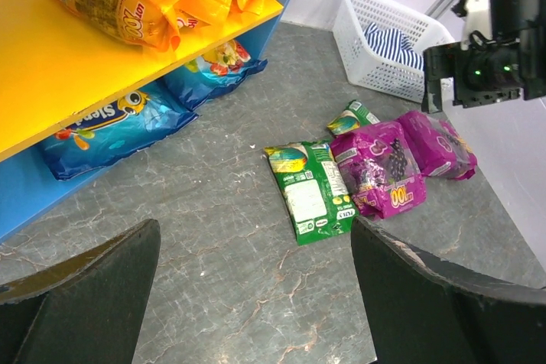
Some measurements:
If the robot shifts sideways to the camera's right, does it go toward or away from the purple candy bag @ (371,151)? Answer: toward
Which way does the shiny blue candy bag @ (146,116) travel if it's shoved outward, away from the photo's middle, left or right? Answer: left
